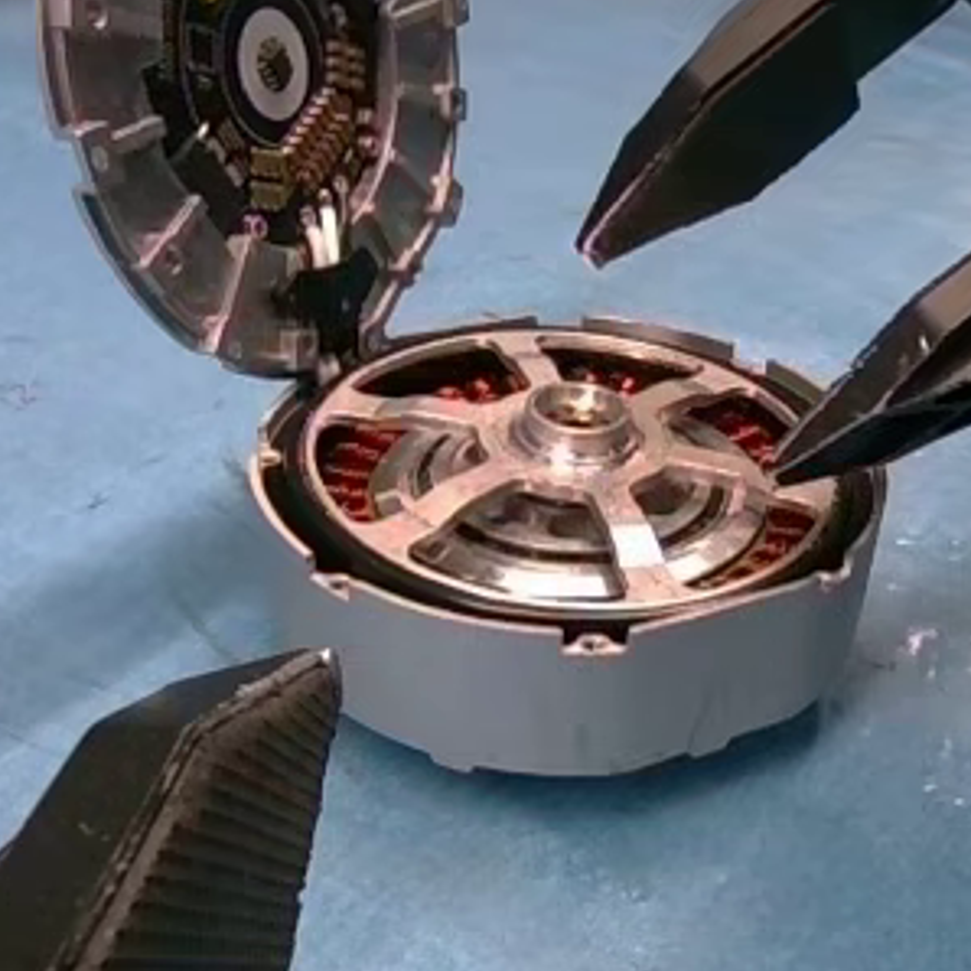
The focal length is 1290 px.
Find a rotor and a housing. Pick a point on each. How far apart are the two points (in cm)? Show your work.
Rotor: at (571, 467), depth ≈ 19.0 cm
Housing: at (601, 682), depth ≈ 15.8 cm
Gap across the image ≈ 3.0 cm
Depth gap = 19.0 − 15.8 = 3.2 cm
Distance = √(gap across the image² + depth gap²) = √(3.0² + 3.2²) = 4.4 cm
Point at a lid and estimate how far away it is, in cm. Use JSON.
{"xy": [255, 60], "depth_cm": 18.4}
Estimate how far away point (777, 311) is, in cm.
32.2
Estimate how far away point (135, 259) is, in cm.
16.3
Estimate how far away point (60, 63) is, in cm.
14.8
